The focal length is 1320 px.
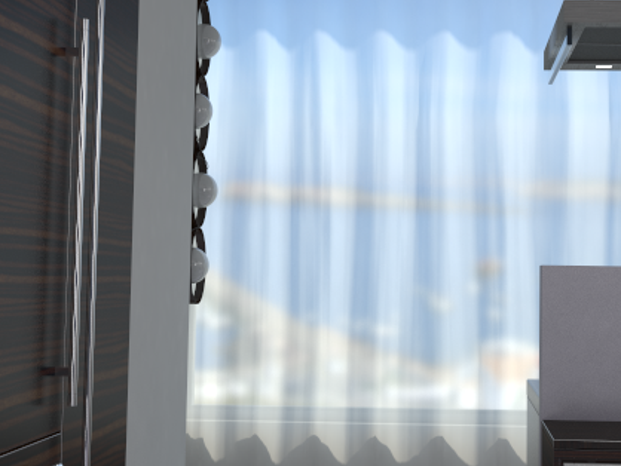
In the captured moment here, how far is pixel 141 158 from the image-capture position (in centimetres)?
401

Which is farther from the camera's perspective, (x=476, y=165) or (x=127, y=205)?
(x=476, y=165)

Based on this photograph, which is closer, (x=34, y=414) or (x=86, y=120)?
(x=34, y=414)

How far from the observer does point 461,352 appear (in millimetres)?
6740

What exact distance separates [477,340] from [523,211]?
2.30 ft

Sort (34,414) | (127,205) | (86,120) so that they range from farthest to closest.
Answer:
(127,205) → (86,120) → (34,414)

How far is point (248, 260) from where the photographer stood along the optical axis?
6.92 metres

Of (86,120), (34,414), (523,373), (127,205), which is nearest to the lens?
(34,414)

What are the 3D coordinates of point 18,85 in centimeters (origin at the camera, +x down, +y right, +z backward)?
(-30, -59, -270)

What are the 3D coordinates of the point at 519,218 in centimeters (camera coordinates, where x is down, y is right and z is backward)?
(-7, 108, -674)

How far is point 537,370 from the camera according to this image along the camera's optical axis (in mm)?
6651

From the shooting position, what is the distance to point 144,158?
4.05 meters

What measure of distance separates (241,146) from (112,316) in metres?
3.51

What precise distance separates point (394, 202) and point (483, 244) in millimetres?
509

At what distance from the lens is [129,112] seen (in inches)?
142

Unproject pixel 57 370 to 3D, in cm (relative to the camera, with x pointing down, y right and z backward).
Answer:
(30, -56, -299)

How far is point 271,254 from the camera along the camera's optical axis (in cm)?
689

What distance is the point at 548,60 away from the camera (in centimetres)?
457

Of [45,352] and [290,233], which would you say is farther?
[290,233]

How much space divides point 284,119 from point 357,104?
0.39 m

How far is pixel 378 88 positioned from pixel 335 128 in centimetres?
31

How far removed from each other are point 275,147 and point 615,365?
3.40m

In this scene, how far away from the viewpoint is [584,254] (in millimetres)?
6708
